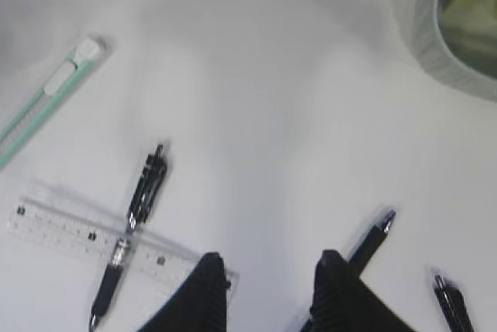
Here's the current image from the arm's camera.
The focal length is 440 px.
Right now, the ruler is 24 cm from the gripper tips.
